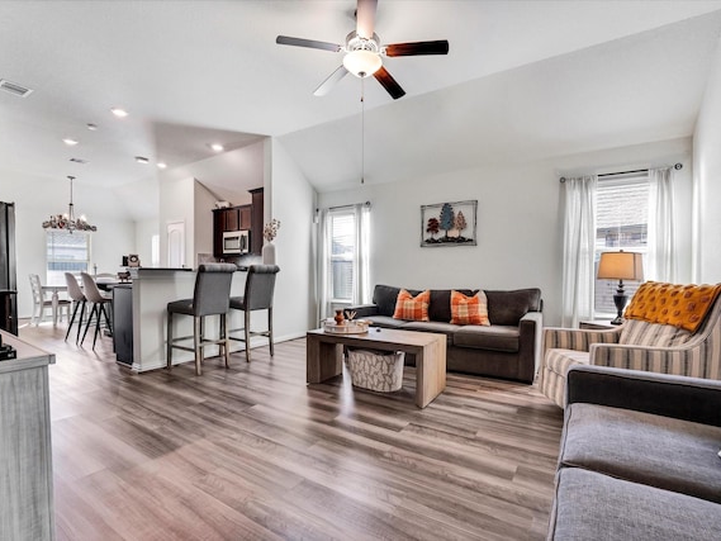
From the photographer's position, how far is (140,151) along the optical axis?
19.4 ft

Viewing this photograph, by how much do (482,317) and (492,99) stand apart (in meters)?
2.35

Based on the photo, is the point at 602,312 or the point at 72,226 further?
the point at 72,226

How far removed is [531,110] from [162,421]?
436cm

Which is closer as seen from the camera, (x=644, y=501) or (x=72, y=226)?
(x=644, y=501)

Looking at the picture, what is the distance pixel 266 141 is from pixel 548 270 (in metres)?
4.13

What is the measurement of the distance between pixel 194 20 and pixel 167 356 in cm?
312

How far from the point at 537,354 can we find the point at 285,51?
3682 millimetres

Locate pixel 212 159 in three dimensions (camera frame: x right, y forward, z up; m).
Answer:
(-2.52, 6.11, 1.90)

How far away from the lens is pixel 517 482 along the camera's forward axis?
67.9 inches

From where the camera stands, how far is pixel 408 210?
5.12m

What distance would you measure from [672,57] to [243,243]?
613cm

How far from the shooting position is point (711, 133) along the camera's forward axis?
8.83ft

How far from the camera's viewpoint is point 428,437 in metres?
2.21

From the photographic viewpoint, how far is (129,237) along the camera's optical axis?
31.9ft

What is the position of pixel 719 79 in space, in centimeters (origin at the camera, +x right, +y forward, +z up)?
(265, 258, 141)

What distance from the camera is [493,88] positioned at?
11.9 ft

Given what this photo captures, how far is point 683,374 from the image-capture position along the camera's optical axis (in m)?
1.85

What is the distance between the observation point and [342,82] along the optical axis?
12.2 feet

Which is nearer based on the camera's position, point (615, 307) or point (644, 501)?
point (644, 501)

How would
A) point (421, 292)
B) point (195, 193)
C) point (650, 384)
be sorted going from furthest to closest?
point (195, 193) → point (421, 292) → point (650, 384)

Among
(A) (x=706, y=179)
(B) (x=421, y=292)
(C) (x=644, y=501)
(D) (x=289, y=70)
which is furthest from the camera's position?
(B) (x=421, y=292)

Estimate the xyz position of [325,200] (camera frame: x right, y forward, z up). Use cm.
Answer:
(-59, 593, 116)
